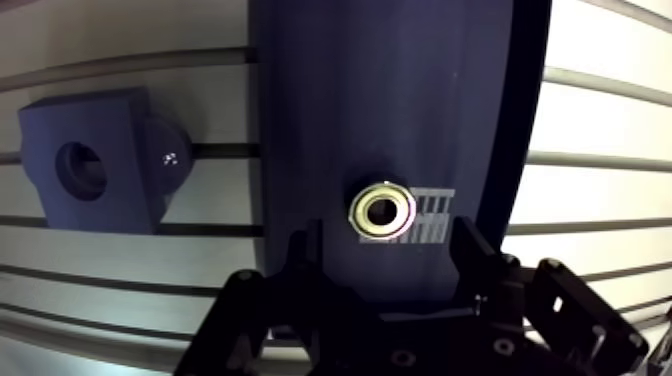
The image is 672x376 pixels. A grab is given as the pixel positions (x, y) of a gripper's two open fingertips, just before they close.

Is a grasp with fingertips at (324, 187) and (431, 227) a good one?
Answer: Yes

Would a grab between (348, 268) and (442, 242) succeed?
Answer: No

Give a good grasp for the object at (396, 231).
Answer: [[330, 220], [432, 191]]

